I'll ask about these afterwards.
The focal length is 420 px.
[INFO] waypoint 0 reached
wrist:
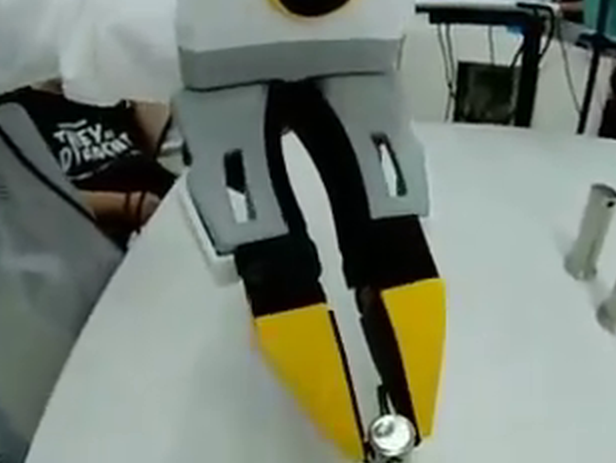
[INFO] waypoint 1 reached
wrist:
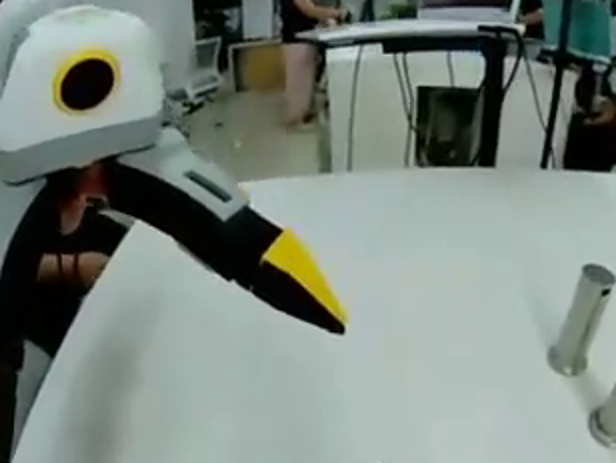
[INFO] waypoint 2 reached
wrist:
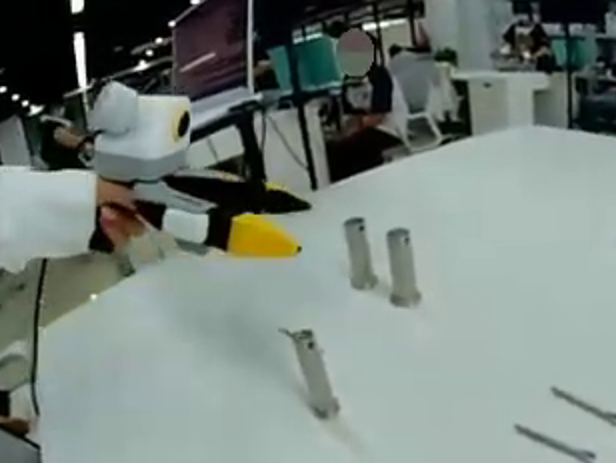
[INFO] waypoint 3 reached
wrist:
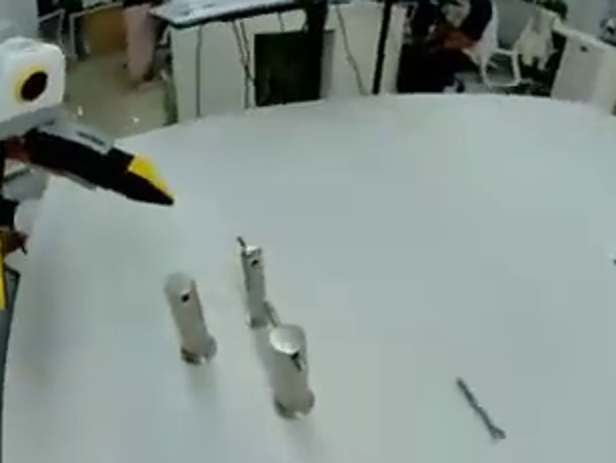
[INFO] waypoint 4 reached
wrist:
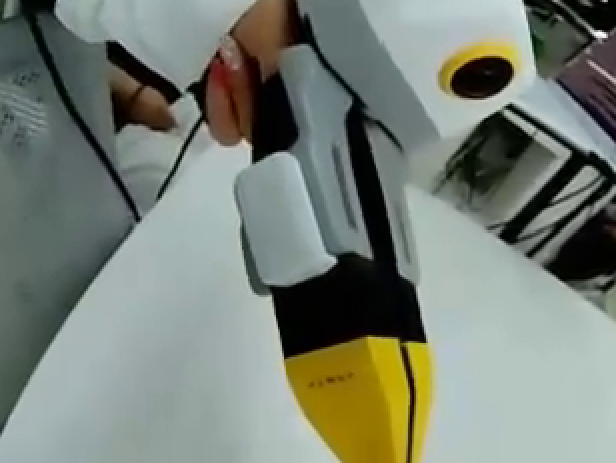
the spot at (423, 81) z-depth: 13.0 cm
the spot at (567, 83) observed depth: 67.9 cm
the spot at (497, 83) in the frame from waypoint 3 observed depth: 225.5 cm
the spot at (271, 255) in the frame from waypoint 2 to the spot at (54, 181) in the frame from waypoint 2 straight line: 19.5 cm
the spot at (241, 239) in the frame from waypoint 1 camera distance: 18.1 cm
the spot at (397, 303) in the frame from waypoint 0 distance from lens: 11.8 cm
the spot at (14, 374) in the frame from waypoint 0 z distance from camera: 21.6 cm
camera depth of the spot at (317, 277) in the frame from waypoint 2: 43.7 cm
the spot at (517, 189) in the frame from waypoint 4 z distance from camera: 196.4 cm
